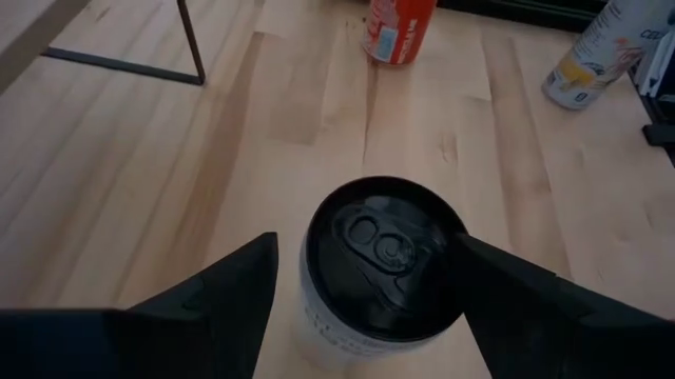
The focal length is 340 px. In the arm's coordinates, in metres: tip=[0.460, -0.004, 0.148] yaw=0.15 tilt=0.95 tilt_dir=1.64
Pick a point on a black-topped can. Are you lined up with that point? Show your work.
Black-topped can: at (385, 262)
Going straight down, the gripper lands at: (371, 252)
Gap right in the picture: about 0.005 m
Gap up in the picture: about -0.003 m
Picture right, in the arm's axes = (cos(yaw), sin(yaw)) = (cos(0.15), sin(0.15)) = (0.989, 0.149)
Picture up, in the arm's axes = (-sin(yaw), cos(yaw)) = (-0.149, 0.989)
Move = gap right * picture right + gap up * picture up = 0.005 * (0.989, 0.149) + (-0.003) * (-0.149, 0.989) = (0.005, -0.002) m
New position = tip + move = (0.460, -0.004) + (0.005, -0.002) = (0.465, -0.006) m
Distance to move = sqrt(0.005^2 + (-0.002)^2) = 0.005 m
Lined up (within 0.02 m)? 0.005 < 0.02, so yes
